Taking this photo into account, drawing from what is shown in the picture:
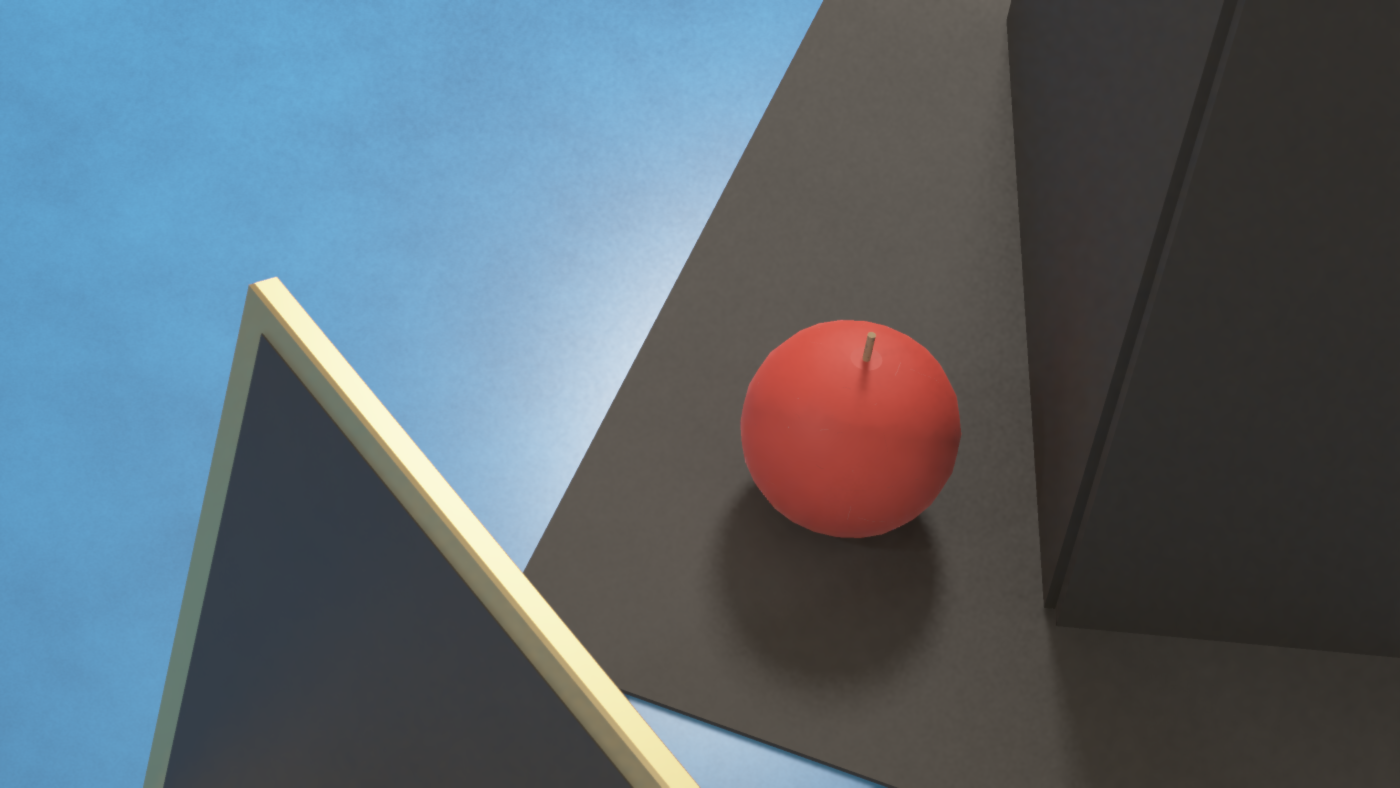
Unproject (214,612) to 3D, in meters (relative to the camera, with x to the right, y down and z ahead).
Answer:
(-0.123, 0.055, 0.944)

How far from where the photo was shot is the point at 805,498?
110.2cm

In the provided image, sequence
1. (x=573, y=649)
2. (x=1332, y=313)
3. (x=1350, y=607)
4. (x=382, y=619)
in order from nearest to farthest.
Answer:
1. (x=573, y=649)
2. (x=382, y=619)
3. (x=1332, y=313)
4. (x=1350, y=607)

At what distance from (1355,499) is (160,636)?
349 mm

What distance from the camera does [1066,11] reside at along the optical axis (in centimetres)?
118.8

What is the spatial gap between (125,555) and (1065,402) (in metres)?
0.285

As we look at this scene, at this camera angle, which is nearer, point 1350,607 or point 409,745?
point 409,745

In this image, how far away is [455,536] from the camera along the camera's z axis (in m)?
0.840

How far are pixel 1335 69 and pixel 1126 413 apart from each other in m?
0.137

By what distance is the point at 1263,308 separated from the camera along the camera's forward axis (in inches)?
40.22

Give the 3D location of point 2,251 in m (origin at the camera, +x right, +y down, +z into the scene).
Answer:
(-0.221, -0.045, 1.176)

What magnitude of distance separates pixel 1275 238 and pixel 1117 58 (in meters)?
0.111

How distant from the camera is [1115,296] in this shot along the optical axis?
105.9 centimetres

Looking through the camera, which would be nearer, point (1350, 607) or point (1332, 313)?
point (1332, 313)

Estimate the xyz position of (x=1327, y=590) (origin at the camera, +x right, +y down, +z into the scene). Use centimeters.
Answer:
(18.7, 5.9, 110.7)

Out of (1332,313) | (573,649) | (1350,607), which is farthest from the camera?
(1350,607)

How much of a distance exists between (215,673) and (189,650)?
0.013m

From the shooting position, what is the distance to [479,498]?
1129mm

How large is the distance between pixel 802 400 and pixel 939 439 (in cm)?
4.3

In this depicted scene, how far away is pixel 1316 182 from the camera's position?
0.987 m

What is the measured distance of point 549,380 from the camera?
1167mm

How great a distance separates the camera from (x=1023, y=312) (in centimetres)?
121.2
